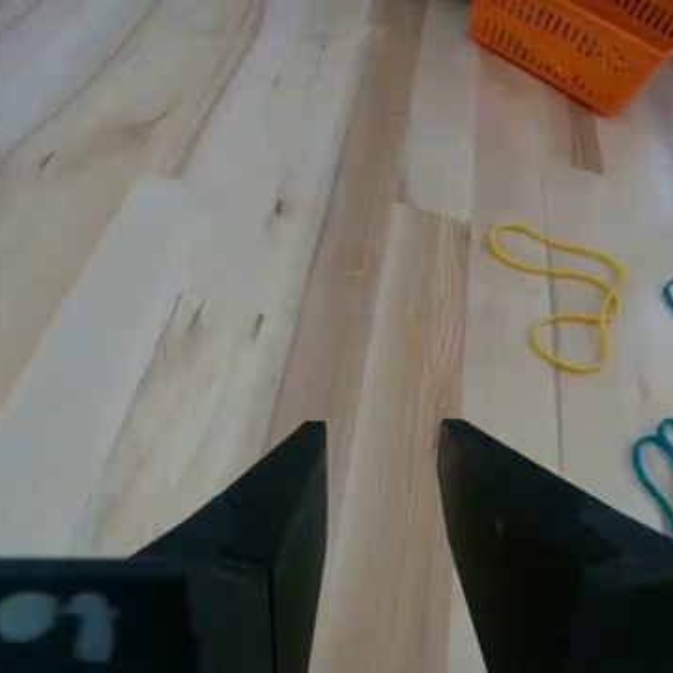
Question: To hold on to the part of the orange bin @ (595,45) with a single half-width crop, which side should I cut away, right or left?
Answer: left

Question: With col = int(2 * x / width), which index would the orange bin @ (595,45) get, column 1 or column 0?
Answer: column 1

